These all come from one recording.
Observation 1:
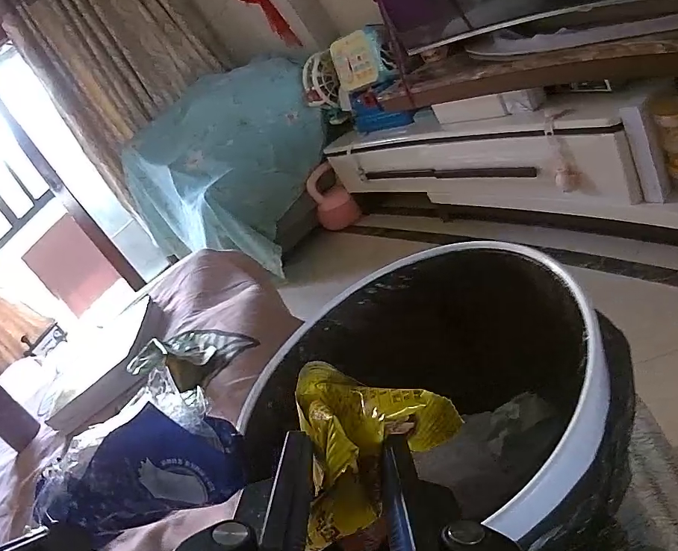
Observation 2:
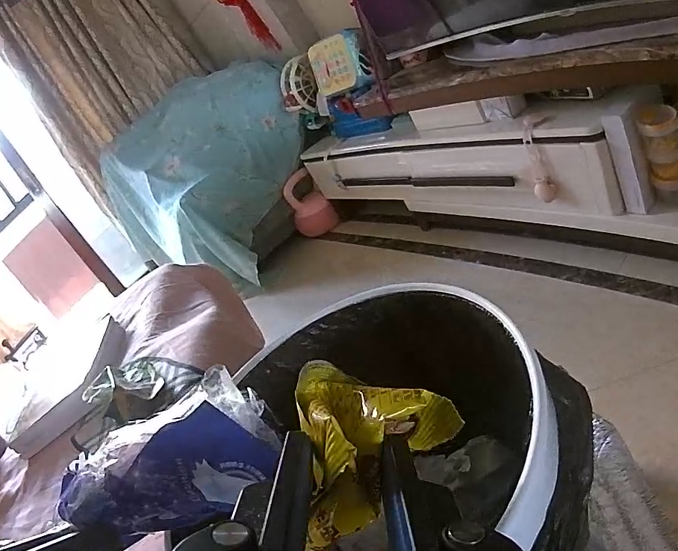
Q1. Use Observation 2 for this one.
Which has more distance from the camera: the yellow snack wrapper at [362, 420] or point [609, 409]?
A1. Point [609, 409].

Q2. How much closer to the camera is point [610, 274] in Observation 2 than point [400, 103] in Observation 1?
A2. 0.36 metres.

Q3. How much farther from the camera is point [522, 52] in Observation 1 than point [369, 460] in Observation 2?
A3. 0.76 metres.

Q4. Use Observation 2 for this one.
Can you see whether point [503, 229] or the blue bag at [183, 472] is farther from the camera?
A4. Point [503, 229].

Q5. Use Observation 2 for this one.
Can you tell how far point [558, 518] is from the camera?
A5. Roughly 0.14 metres.

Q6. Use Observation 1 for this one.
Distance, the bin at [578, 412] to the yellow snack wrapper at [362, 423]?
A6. Roughly 0.08 metres.

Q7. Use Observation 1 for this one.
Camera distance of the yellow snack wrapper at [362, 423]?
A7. Roughly 0.12 metres.

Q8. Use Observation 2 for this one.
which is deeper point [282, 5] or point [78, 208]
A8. Point [78, 208].

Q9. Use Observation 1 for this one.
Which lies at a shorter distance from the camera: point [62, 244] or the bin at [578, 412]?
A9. The bin at [578, 412].

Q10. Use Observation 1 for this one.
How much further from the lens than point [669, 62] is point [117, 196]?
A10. Roughly 1.65 metres.

